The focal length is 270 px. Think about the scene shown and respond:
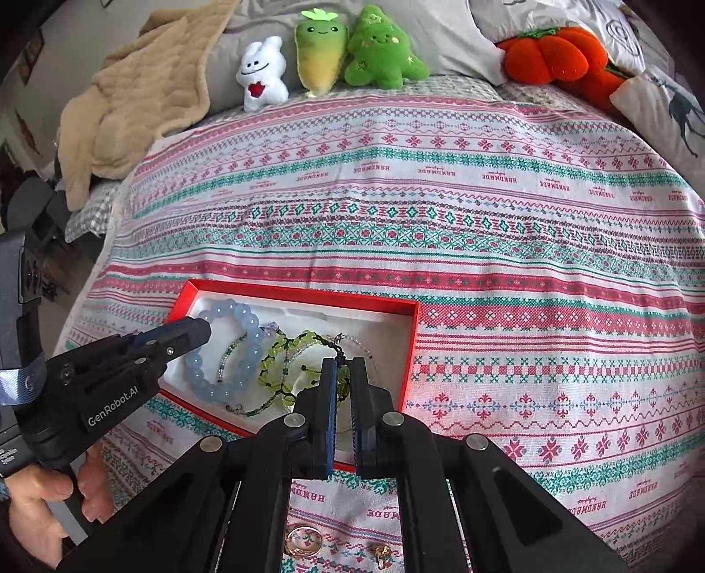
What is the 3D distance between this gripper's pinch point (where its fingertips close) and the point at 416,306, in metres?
0.050

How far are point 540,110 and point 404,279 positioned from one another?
0.338 m

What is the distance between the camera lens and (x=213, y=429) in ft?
0.595

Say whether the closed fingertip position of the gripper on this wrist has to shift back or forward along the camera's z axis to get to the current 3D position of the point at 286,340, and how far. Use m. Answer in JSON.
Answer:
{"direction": "forward", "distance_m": 0.037}

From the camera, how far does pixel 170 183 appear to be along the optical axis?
1.302 ft

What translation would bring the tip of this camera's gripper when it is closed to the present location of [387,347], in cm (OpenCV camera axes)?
(2.3, -0.8, 2.0)

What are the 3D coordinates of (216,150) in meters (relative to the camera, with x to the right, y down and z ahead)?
(-0.218, -0.249, 0.372)

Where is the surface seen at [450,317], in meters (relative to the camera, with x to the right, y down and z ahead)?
(0.079, 0.014, 0.190)

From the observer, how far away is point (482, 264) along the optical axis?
19.6 cm

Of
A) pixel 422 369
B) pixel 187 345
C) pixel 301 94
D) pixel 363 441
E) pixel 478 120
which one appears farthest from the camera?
pixel 301 94

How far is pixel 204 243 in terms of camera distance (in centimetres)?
26.7

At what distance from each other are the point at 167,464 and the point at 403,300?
238 millimetres

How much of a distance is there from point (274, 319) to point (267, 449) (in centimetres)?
12.0

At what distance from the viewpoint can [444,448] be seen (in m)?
0.070

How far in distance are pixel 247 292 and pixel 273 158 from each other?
24.2 centimetres

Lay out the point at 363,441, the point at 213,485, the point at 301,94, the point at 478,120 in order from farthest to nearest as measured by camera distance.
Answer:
the point at 301,94
the point at 478,120
the point at 363,441
the point at 213,485

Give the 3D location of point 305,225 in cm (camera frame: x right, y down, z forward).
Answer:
(-3.8, -6.9, 24.9)

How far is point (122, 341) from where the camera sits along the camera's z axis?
0.441 ft

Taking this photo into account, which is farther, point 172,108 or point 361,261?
point 172,108

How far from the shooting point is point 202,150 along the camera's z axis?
0.384m

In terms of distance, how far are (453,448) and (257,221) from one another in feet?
0.888

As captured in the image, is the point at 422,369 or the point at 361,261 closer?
the point at 422,369

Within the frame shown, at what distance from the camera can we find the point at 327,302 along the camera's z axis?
0.167 meters

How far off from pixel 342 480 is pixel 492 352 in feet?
0.437

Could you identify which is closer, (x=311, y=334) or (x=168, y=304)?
(x=311, y=334)

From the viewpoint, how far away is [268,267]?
0.814 feet

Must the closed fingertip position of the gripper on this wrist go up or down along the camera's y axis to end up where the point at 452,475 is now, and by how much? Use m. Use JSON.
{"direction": "down", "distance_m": 0.017}
